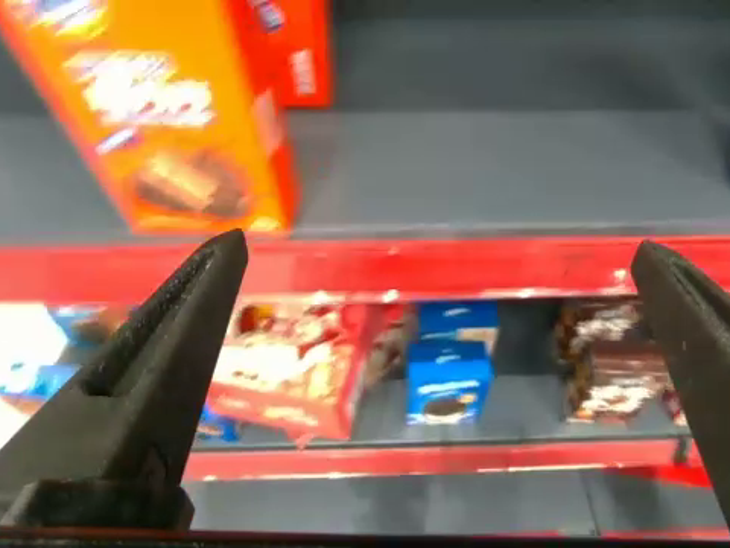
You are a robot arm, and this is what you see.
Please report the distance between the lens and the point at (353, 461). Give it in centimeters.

65.8 cm

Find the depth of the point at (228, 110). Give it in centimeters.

23.9 cm

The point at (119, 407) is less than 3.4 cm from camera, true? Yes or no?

no

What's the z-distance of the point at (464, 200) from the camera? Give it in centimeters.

33.2 cm

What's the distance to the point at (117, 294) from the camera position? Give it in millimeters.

344 mm

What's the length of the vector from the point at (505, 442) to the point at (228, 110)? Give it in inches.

22.1 in

